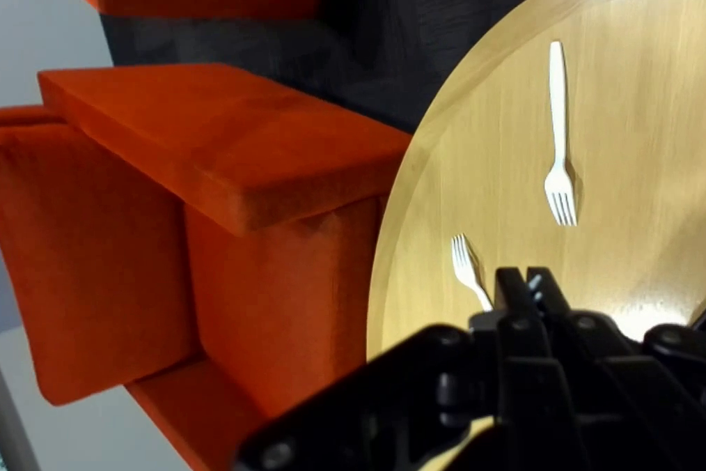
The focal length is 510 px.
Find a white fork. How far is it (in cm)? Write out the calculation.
Pixel: (559, 185)
Edge pixels: (549, 60), (562, 225)
Apparent span = sqrt((562 - 549)**2 + (225 - 60)**2) = 166 px
Real span ~ 14.4 cm
Distance = focal length * real span / apparent span = 510 * 14.4 / 166 = 44.2 cm
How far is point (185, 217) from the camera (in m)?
1.270
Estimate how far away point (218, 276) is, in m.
1.239
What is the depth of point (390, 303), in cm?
67.8
